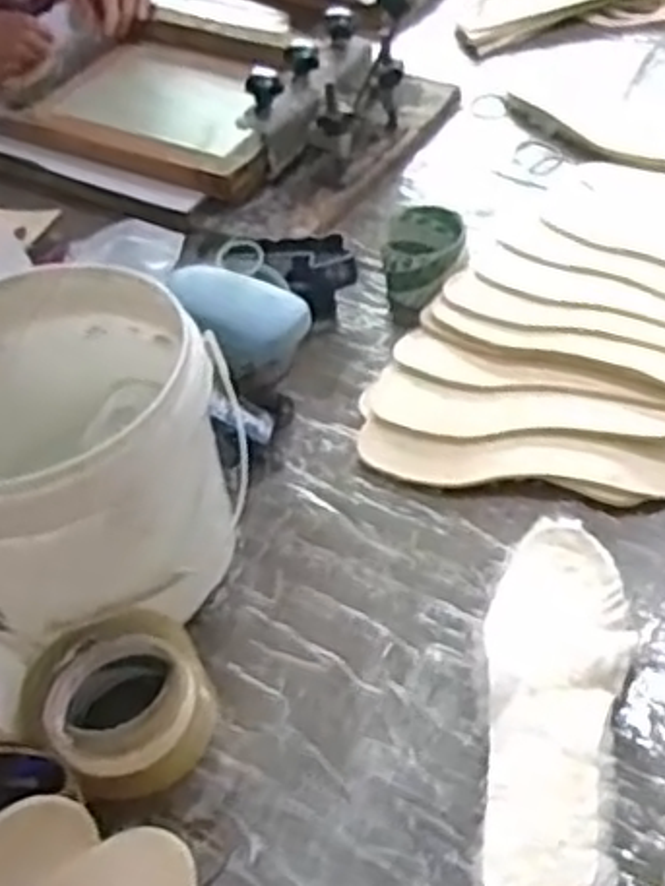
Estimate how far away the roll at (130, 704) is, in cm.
70.1
